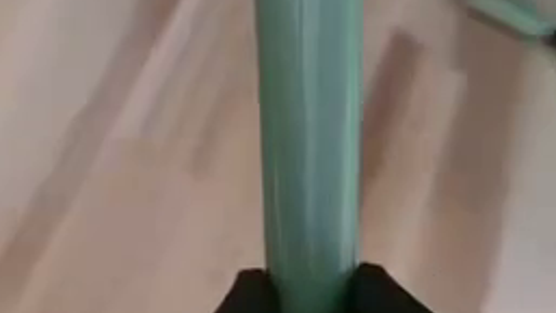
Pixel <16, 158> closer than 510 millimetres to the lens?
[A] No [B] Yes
[B] Yes
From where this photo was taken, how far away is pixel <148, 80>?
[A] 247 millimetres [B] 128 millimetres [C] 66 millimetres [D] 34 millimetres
[A] 247 millimetres
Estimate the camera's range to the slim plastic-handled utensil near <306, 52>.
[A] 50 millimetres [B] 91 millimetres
[B] 91 millimetres
